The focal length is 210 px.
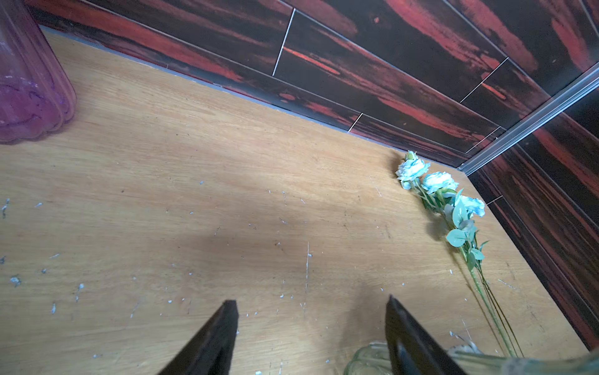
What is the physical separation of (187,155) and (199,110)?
0.307 ft

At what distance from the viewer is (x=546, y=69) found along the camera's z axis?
486 mm

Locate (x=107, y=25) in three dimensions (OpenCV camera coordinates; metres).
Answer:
(-0.279, -0.214, 0.292)

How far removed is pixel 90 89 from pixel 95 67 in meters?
0.05

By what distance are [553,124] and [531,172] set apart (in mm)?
126

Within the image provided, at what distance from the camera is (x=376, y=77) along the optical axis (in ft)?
1.41

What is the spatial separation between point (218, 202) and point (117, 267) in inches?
4.19

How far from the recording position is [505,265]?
49.5cm

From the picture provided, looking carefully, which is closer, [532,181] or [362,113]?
[362,113]

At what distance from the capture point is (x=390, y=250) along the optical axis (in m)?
0.35

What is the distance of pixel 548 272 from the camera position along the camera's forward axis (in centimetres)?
54.9

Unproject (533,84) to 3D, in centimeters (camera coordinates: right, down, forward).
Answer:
(55.7, -24.4, 51.5)

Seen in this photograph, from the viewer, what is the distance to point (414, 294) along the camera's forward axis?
0.32 meters

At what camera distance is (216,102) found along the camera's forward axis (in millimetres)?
358

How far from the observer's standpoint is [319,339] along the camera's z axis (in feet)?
0.73

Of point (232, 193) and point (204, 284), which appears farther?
point (232, 193)
